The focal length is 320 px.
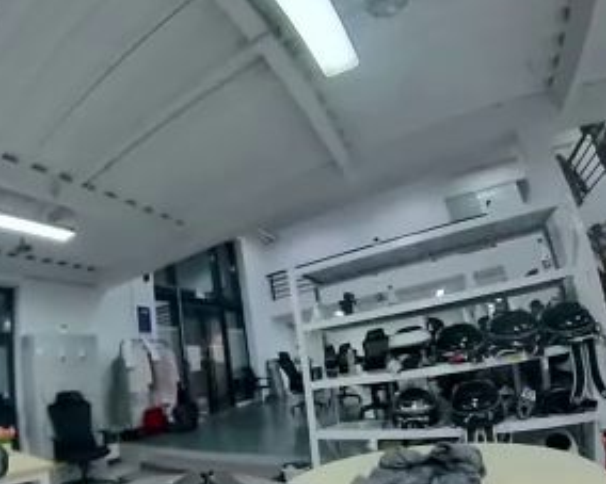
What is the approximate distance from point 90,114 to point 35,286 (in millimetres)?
2841

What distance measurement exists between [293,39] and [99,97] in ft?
3.832

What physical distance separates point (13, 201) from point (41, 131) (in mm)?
1044

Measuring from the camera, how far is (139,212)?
9.568 feet

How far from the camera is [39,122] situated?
1.626 m

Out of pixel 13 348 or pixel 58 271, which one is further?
pixel 58 271

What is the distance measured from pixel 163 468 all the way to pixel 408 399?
8.780 ft

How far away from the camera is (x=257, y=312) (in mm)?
7347

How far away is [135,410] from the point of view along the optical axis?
3.735 meters

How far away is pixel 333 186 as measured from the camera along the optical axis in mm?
3066

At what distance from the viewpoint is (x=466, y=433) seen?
168.8 centimetres

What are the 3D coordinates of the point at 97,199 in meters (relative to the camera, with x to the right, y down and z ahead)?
(-1.742, -0.454, 2.467)

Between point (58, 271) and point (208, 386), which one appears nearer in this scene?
point (58, 271)

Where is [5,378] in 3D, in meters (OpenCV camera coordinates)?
(-3.482, 1.498, 2.502)

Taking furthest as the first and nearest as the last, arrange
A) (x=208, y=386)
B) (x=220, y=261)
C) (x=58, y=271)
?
(x=220, y=261), (x=208, y=386), (x=58, y=271)

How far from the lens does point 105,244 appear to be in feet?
11.211

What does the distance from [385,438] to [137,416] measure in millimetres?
3681

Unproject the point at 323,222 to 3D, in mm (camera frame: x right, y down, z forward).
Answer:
(500, -473, 8277)

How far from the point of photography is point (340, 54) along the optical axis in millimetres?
1550

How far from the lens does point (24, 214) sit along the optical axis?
2389 mm

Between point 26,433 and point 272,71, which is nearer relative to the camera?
point 272,71

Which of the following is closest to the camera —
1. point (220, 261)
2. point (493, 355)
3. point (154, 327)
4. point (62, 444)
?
point (493, 355)

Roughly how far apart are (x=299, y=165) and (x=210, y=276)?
4696 millimetres
